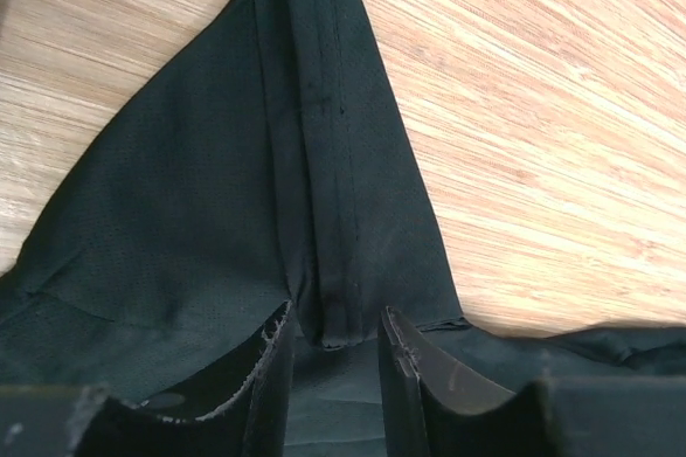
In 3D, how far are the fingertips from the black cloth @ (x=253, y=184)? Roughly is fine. 0.05 meters, roughly.
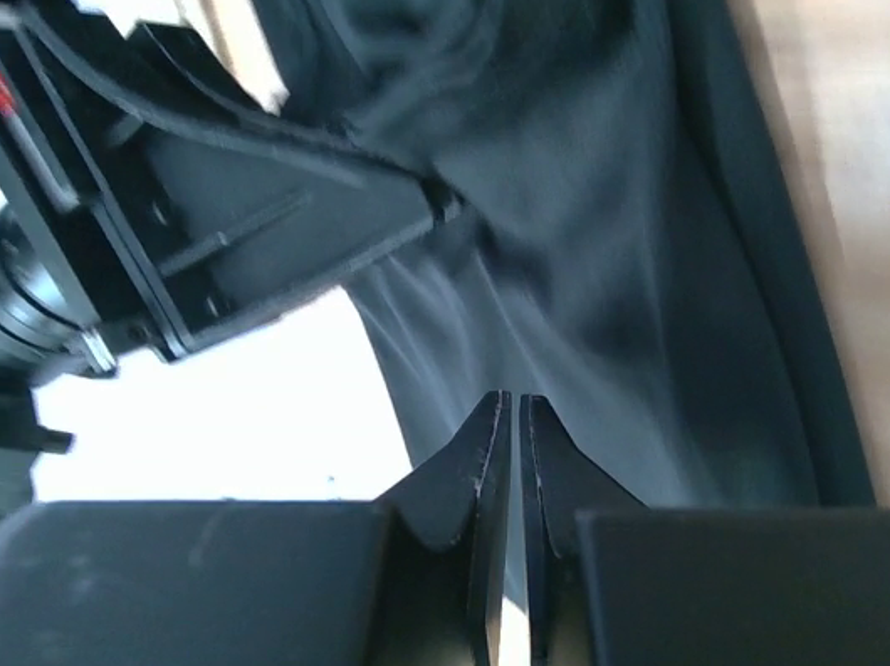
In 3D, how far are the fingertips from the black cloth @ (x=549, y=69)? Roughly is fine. 0.07 meters, roughly.
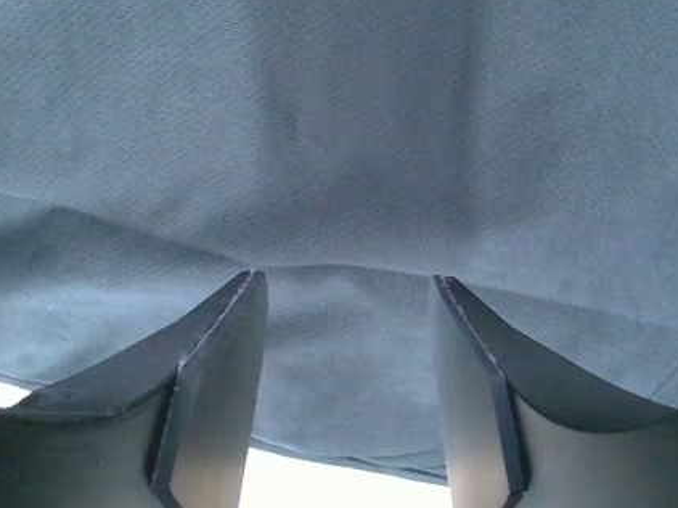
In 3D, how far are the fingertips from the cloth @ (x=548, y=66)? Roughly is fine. 0.07 meters, roughly.
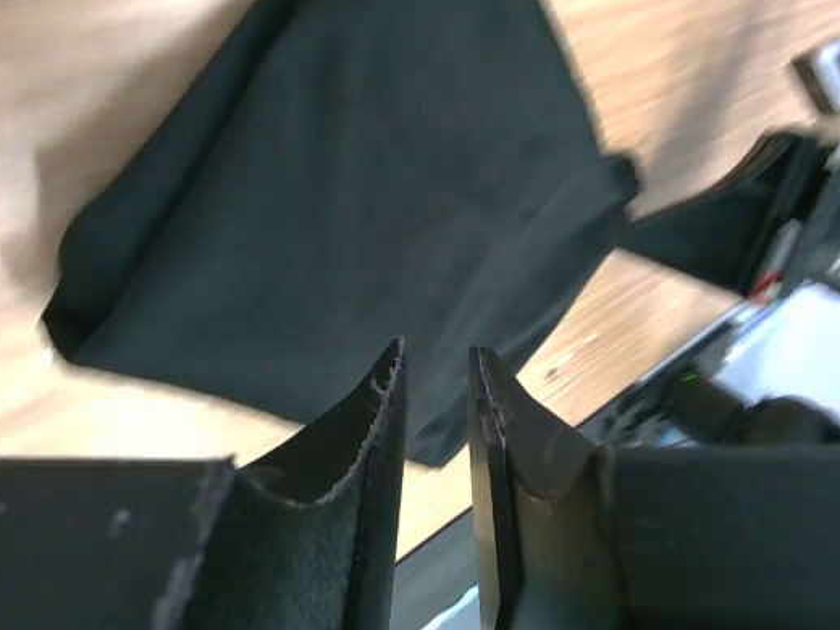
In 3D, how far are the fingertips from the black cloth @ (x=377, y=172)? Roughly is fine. 0.09 meters, roughly.
